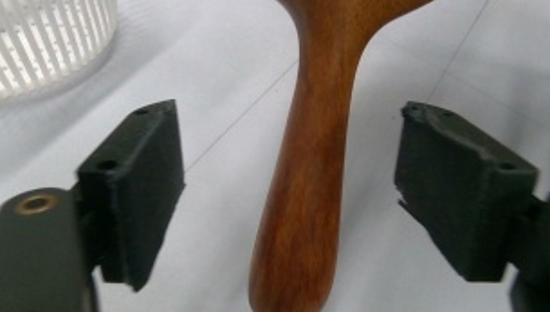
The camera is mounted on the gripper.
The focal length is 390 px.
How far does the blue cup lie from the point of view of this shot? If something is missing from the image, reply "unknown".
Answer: unknown
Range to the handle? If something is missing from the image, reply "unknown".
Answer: Approximately 11.1 centimetres.
